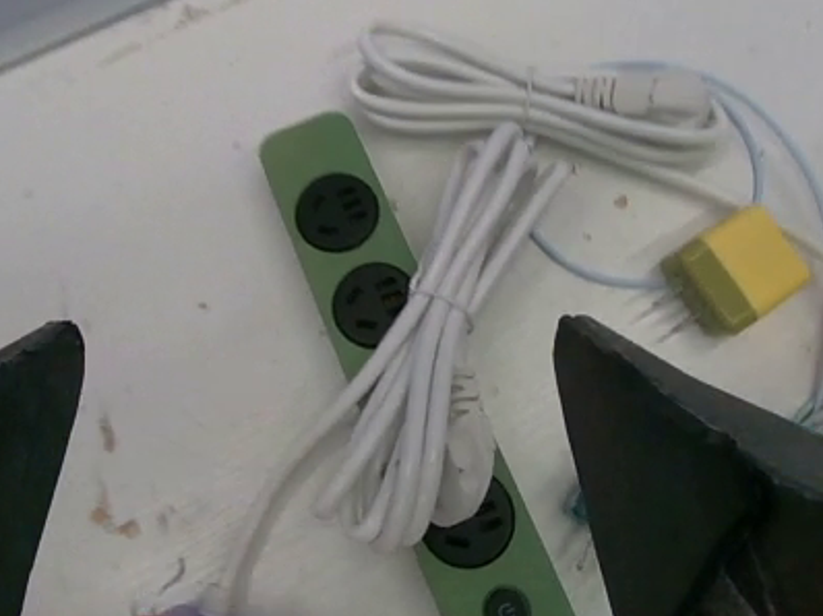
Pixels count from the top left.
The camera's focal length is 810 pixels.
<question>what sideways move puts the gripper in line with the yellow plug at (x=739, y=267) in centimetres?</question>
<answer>right 16.3 centimeters</answer>
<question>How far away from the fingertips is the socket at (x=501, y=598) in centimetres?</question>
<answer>around 19.6 centimeters</answer>
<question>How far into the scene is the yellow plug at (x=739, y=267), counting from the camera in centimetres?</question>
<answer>around 33.1 centimeters</answer>
